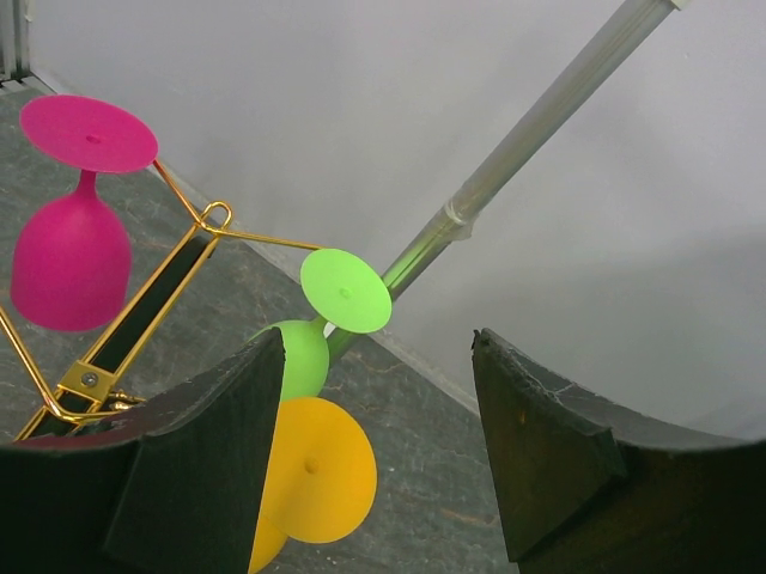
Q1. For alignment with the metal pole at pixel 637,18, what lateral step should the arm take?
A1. It's 0.122 m right.

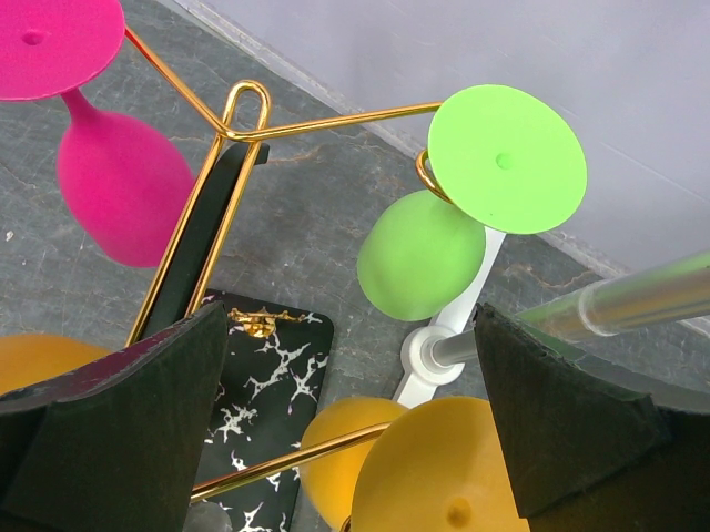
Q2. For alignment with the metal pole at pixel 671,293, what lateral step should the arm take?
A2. It's 0.114 m right.

